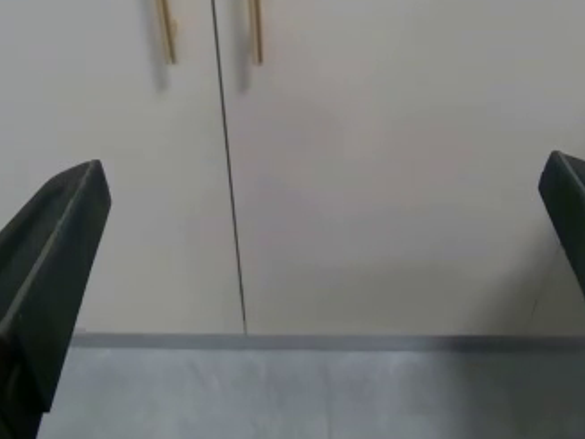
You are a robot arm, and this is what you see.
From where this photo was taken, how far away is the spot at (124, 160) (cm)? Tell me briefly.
Somewhere near 61.6 cm.
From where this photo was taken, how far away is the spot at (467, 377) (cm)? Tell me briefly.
Somewhere near 87.7 cm.
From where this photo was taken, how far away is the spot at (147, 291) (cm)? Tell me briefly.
Somewhere near 76.1 cm.
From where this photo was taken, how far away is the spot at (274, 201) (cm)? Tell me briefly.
Somewhere near 65.5 cm.
